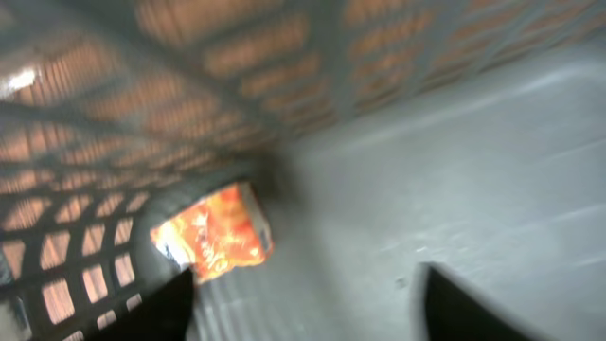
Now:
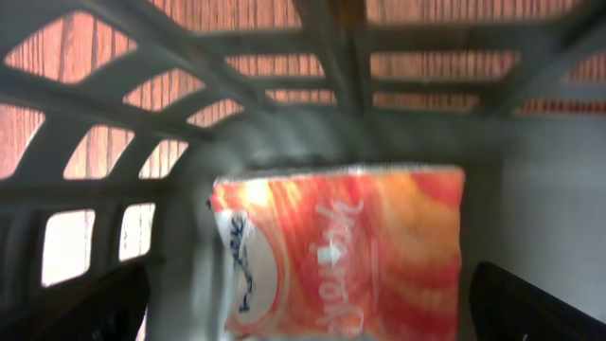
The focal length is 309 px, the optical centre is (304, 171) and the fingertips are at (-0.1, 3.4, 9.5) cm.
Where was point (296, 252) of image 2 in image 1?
[190, 244]
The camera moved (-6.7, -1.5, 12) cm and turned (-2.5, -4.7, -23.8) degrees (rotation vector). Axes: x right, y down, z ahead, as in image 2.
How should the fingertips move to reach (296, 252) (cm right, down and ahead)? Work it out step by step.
In image 1: (190, 244)
Lens distortion: small
Without the rotation = (190, 244) rotated by (2.5, 4.7, 23.8) degrees = (202, 183)
Shift in x = 202 - 296 = -94 px
Pixels from centre = 202 - 304 = -102 px
Depth = (focal length × move right - pixels from centre × move ahead) / shift = (309 × (-6.7) - (-102) × 12) / (-94) = (-2070.3 - (-1224)) / (-94) = -846.3 / (-94) = 9.0 cm
Right of the camera = (x - centre x) × depth / focal length = (296 - 304) × 9.0 / 309 = -0.2 cm
Down from the camera = (y - centre y) × depth / focal length = (252 - 171) × 9.0 / 309 = 2.4 cm
Offset = (right, down, depth) - fingertips = (-0.2, 2.4, 9.0) - (-0.1, 3.4, 9.5) = (-0.1, -1.0, -0.5) cm
Between the fingers? maybe
